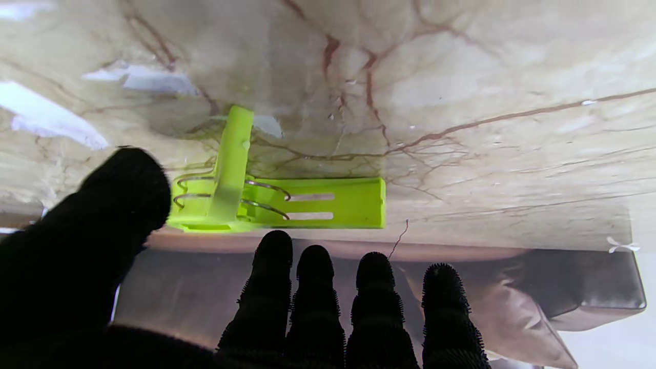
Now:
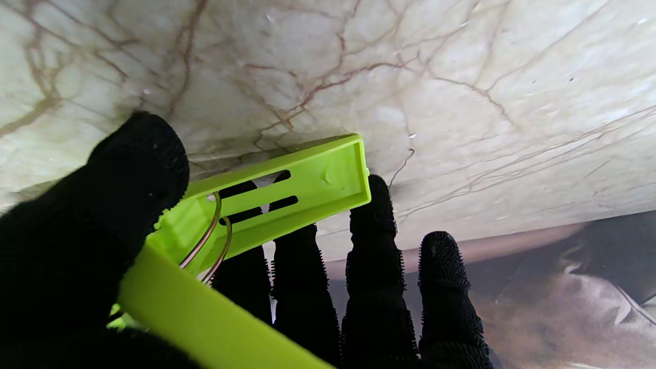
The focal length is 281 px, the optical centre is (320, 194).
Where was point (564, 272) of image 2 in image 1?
[499, 284]
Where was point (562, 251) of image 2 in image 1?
[504, 267]
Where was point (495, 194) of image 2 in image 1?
[445, 224]
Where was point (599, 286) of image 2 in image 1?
[522, 299]
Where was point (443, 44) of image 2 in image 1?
[397, 177]
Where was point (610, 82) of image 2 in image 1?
[494, 196]
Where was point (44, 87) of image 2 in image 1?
[206, 164]
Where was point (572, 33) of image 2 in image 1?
[462, 182]
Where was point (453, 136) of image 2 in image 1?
[408, 200]
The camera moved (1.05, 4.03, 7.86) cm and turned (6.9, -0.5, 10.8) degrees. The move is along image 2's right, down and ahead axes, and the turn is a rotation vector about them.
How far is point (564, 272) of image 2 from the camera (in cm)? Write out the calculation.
Same point in image 1: (499, 284)
Lens distortion: small
Corrected for the turn = (499, 284) rotated by (-6.9, 0.5, -10.8) degrees = (527, 286)
Parallax in x = 527 - 564 = -37 px
Pixels from centre = 527 - 320 = 207 px
Depth = (focal length * move right - pixels from centre * move ahead) / parallax = (281 * 1.05 - 207 * 7.86) / (-37) = (295.05 - 1627.02) / (-37) = -1331.97 / (-37) = 36.0 cm
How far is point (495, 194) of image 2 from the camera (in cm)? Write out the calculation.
Same point in image 1: (445, 224)
Lens distortion: small
Corrected for the turn = (445, 224) rotated by (-6.9, 0.5, -10.8) degrees = (457, 234)
Parallax in y = 234 - 194 = 40 px
Pixels from centre = 234 - 194 = 40 px
Depth = (focal length * move down - pixels from centre * move ahead) / parallax = (281 * 4.03 - 40 * 7.86) / 40 = (1132.43 - 314.4) / 40 = 818.03 / 40 = 20.5 cm
